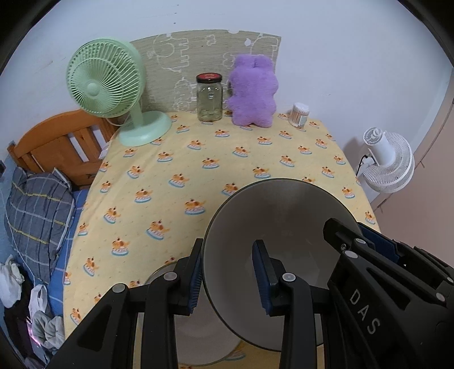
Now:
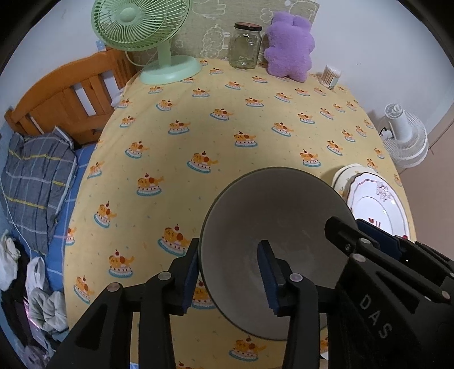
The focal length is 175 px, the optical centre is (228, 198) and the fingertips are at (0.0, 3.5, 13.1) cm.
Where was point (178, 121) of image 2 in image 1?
[143, 189]
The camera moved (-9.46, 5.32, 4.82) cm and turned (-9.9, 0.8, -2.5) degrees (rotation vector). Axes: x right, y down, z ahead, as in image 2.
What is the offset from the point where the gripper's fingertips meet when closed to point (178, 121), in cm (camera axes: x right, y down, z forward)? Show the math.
Match in image 1: (143, 189)
Lens distortion: too large to triangulate
Estimated depth ≈ 28.2 cm
Right of the camera ≈ -9.0 cm
Down from the camera ≈ -13.7 cm
Offset = (right, down, depth) − fingertips = (-9.0, -13.7, 28.2) − (0.0, 3.5, 13.1) = (-9.0, -17.2, 15.1) cm
Between the fingers? no
